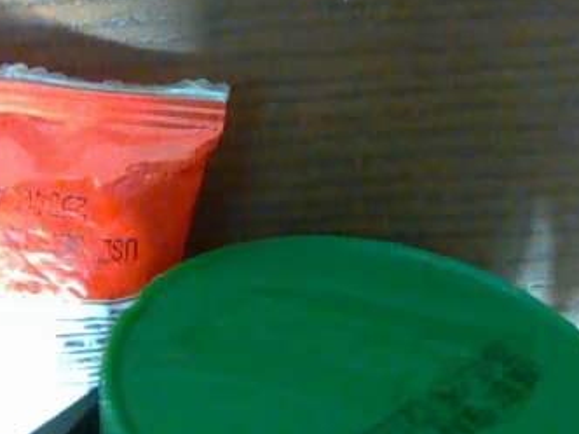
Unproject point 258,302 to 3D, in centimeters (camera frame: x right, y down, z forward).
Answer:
(-0.4, 1.3, 8.5)

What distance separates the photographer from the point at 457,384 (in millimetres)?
72

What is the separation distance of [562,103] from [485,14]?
0.063ft

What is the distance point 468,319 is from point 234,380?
36 mm

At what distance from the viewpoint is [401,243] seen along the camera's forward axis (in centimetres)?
10.3

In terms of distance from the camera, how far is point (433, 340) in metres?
0.079

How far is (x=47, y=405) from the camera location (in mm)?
95

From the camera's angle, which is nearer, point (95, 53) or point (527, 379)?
point (527, 379)

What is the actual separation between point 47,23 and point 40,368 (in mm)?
59

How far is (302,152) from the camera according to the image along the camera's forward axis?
0.331 feet

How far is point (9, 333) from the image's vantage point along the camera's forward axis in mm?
89

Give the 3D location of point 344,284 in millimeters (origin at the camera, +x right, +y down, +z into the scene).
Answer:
(9, 11, 90)

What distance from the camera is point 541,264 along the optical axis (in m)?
0.100

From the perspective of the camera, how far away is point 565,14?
85 millimetres

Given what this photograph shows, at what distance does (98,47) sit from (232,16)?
25 millimetres

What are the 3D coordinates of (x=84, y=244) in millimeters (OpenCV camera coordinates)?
(-30, 4, 87)

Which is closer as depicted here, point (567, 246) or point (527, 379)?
point (527, 379)

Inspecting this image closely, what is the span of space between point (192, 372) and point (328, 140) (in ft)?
0.153

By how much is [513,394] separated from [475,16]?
0.057 m

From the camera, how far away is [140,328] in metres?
0.079
